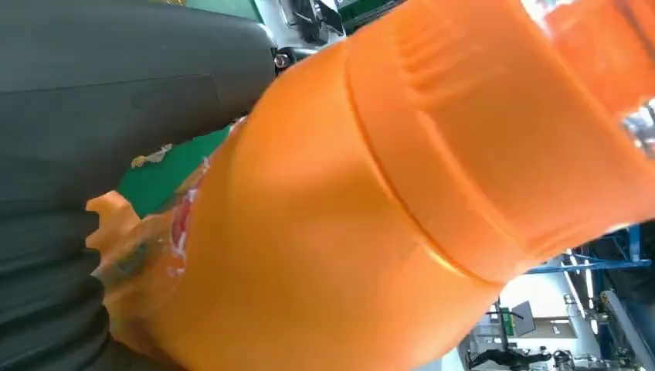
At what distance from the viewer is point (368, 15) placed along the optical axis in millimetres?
1937
